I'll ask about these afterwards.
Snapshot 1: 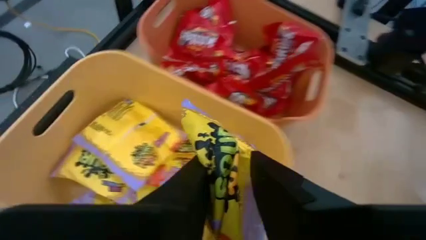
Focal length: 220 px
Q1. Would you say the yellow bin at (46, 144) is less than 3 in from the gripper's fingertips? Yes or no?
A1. no

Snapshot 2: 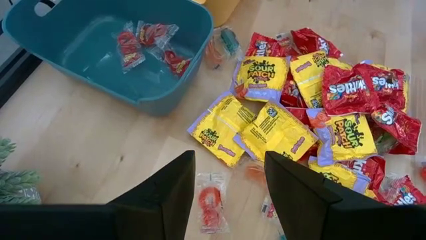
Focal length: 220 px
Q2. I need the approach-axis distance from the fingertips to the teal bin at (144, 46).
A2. about 9.3 in

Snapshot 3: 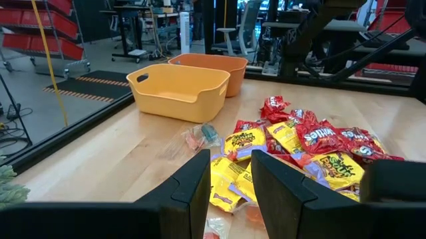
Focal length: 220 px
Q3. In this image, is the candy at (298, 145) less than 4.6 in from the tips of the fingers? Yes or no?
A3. no

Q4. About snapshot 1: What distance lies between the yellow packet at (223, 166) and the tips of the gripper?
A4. about 0.9 in

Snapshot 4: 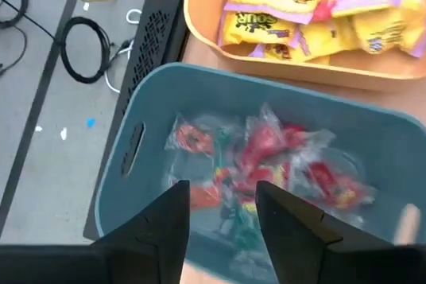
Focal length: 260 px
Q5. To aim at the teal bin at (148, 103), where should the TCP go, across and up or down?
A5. 2.2 in left and 0.7 in up

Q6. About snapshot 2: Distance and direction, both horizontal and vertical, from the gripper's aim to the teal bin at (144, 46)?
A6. 4.5 in left and 2.1 in up

